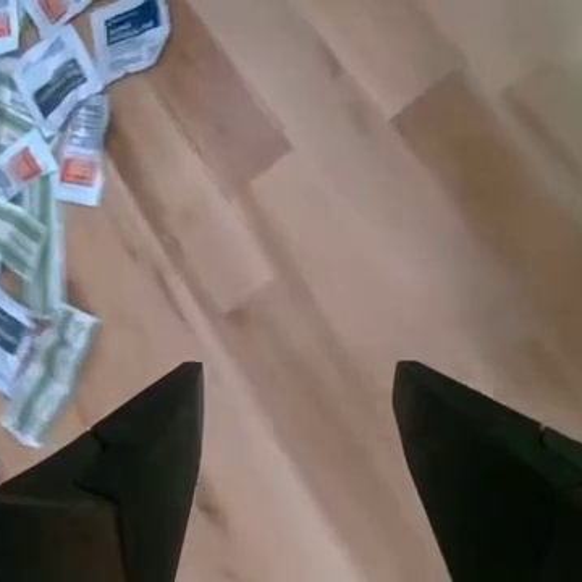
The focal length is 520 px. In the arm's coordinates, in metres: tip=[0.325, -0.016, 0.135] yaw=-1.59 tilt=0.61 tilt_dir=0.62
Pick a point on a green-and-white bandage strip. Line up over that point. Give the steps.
Green-and-white bandage strip: at (44, 285)
Going straight down, the gripper lands at: (396, 363)
Gap right in the picture ≈ -0.198 m
Gap up in the picture ≈ 0.042 m
Picture right, in the arm's axes = (cos(yaw), sin(yaw)) = (cos(-1.59), sin(-1.59)) = (-0.019, -1.000)
Picture up, in the arm's axes = (-sin(yaw), cos(yaw)) = (1.000, -0.019)
Move = gap right × picture right + gap up × picture up = -0.198 × (-0.019, -1.000) + 0.042 × (1.000, -0.019) = (0.046, 0.197) m
New position = tip + move = (0.325, -0.016) + (0.046, 0.197) = (0.371, 0.181) m
Length of the move = √(0.046² + 0.197²) = 0.202 m
Lined up already (within 0.02 m)? 0.202 ≥ 0.02, so no
